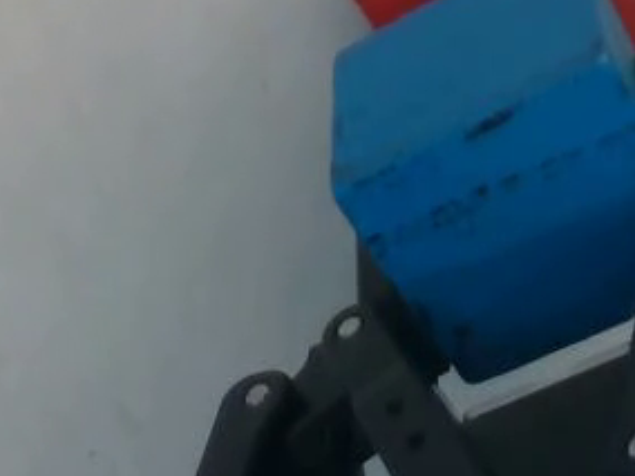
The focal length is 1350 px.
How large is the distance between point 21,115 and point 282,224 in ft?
0.238

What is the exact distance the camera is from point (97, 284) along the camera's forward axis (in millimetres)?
377

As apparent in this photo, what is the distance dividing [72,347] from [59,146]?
6.5cm

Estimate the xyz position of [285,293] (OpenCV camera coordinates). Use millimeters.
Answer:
(-9, 16, 380)

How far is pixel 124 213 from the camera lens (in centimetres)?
36.4

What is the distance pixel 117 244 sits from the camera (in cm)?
37.0

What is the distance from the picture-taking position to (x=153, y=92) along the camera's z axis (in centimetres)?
34.5

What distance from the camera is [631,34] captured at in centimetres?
28.3

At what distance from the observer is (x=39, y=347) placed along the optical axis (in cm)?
38.8

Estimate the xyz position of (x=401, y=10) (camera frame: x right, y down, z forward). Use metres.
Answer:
(0.017, -0.046, 0.279)

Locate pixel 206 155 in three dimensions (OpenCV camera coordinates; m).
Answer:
(-0.028, -0.021, 0.355)

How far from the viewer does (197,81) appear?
1.128 ft

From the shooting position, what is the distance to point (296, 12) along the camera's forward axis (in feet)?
1.096

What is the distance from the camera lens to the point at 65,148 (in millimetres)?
353
